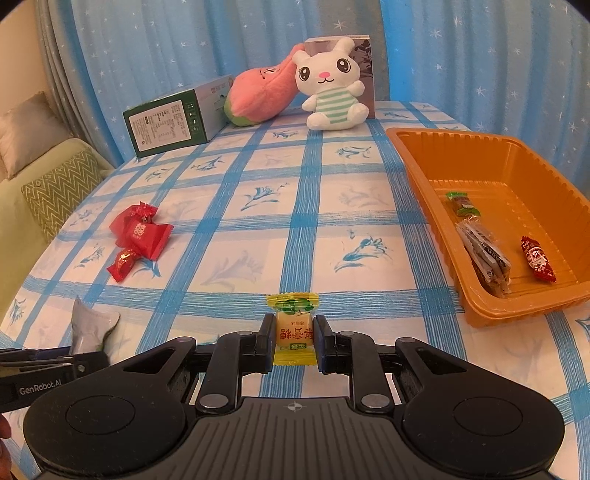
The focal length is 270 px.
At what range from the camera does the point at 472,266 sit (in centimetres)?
13.7

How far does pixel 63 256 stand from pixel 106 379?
0.413 meters

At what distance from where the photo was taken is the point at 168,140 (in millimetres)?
528

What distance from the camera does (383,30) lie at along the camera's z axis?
1.676 ft

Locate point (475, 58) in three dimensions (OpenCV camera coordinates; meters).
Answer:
(0.474, -0.514, 0.463)

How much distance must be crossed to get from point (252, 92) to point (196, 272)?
0.424 meters

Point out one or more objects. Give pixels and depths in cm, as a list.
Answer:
- green box (162,126): 50.5 cm

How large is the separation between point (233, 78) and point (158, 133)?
29.1 centimetres

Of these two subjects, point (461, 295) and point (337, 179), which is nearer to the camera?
point (461, 295)

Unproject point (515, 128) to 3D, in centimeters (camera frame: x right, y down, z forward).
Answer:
(60.1, -34.5, 50.9)

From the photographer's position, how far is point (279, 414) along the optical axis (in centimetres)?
5.3

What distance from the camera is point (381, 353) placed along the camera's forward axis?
86mm

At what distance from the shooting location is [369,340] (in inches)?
3.52

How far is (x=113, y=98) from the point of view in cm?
92.3

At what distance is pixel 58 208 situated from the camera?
83.2 cm

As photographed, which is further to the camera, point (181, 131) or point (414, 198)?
point (181, 131)

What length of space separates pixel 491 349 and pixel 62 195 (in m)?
1.356

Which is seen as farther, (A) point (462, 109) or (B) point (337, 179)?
(A) point (462, 109)
